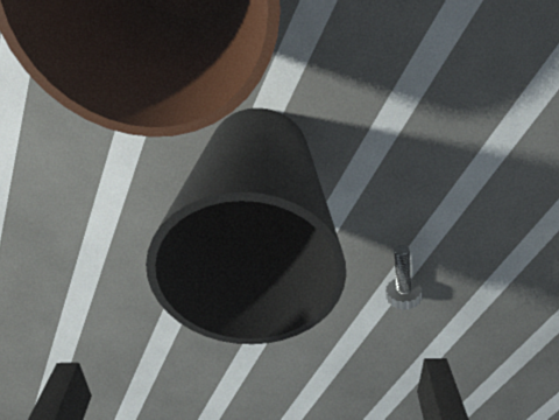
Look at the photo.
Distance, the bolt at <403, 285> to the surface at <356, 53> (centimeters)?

12.2 cm

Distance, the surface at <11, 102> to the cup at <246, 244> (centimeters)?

12.0 cm

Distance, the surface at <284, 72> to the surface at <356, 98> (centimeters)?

3.4 cm

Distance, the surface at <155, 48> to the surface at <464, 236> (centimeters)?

17.8 cm

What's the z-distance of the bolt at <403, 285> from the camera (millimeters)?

268 mm

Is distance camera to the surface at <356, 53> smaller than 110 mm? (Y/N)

N

